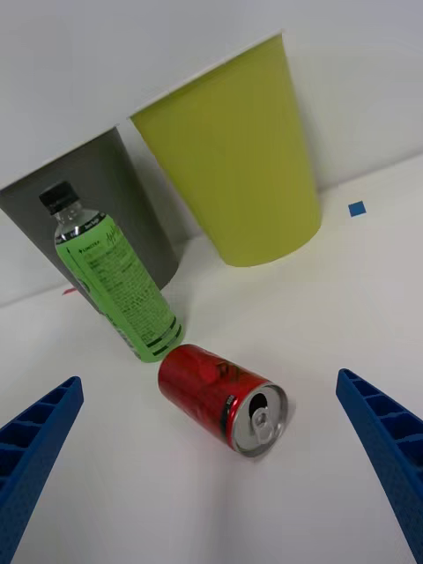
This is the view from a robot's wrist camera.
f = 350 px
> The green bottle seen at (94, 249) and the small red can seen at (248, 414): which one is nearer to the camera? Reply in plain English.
The green bottle seen at (94, 249) and the small red can seen at (248, 414) differ in depth, and the closer of them is the small red can.
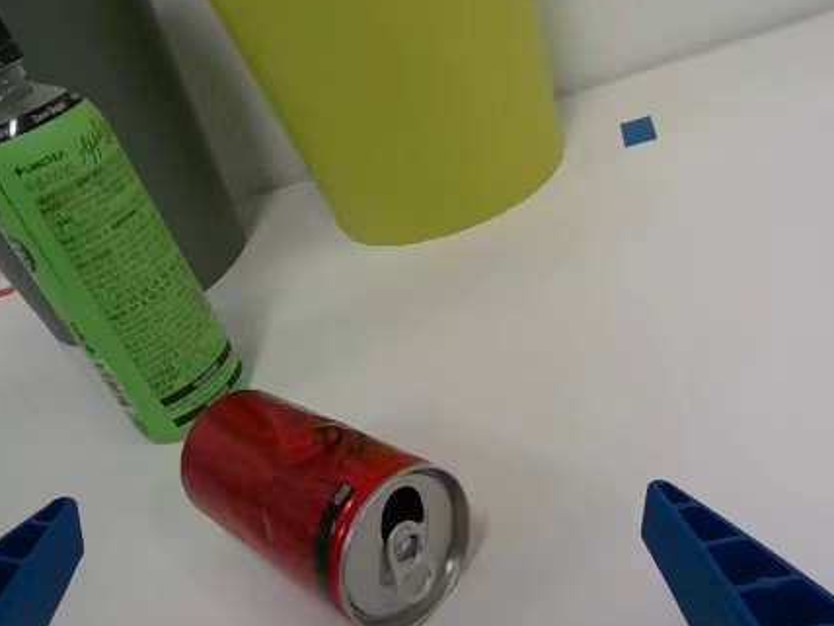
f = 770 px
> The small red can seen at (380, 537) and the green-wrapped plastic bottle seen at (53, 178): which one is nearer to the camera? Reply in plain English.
The small red can seen at (380, 537) and the green-wrapped plastic bottle seen at (53, 178) differ in depth, and the closer of them is the small red can.
